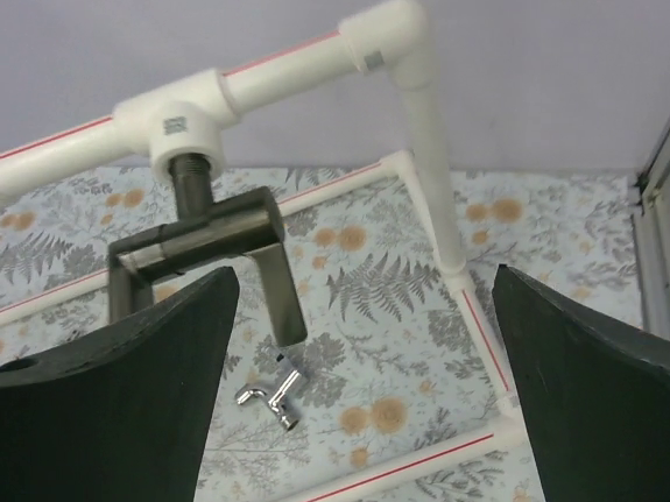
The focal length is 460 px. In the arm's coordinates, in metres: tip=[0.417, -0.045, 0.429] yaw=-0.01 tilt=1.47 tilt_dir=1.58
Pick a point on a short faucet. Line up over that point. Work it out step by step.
Short faucet: at (294, 381)
Spot straight below the gripper: (435, 446)
Offset right in the picture ≈ -0.160 m
Offset up in the picture ≈ 0.076 m
Picture right, in the arm's axes = (cos(yaw), sin(yaw)) = (cos(-0.01), sin(-0.01)) = (1.000, -0.010)
Picture up, in the arm's axes = (-sin(yaw), cos(yaw)) = (0.010, 1.000)
Move = offset right × picture right + offset up × picture up = -0.160 × (1.000, -0.010) + 0.076 × (0.010, 1.000) = (-0.159, 0.078) m
Goal = tip + move = (0.417, -0.045) + (-0.159, 0.078) = (0.258, 0.033) m
Distance to move = √((-0.159)² + 0.078²) = 0.177 m
Lined up already (within 0.02 m)? 0.177 ≥ 0.02, so no
